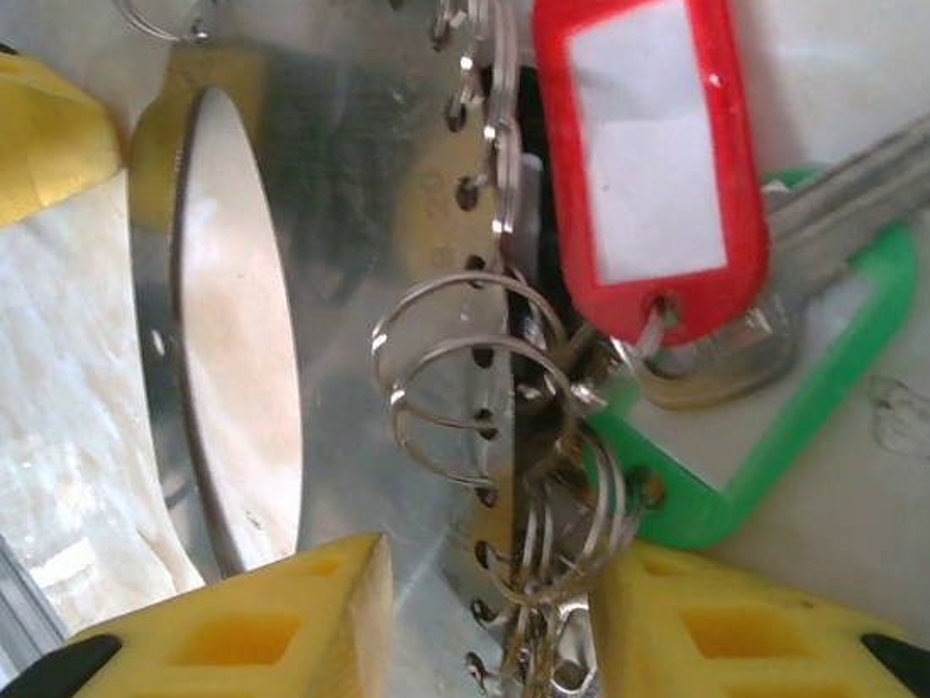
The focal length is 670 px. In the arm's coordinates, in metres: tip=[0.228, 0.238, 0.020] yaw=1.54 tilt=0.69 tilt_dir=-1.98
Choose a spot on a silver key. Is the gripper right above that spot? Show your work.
Silver key: pixel (903, 171)
Spot straight below the gripper: (492, 565)
Gap right in the picture ≈ 0.042 m
Gap up in the picture ≈ 0.054 m
Picture right, in the arm's axes = (cos(yaw), sin(yaw)) = (cos(1.54), sin(1.54)) = (0.031, 1.000)
Picture up, in the arm's axes = (-sin(yaw), cos(yaw)) = (-1.000, 0.031)
Move = gap right * picture right + gap up * picture up = 0.042 * (0.031, 1.000) + 0.054 * (-1.000, 0.031) = (-0.053, 0.044) m
Target = tip + move = (0.228, 0.238) + (-0.053, 0.044) = (0.175, 0.282) m
Length of the move = sqrt((-0.053)^2 + 0.044^2) = 0.069 m
Lined up (within 0.02 m)? 0.069 >= 0.02, so no
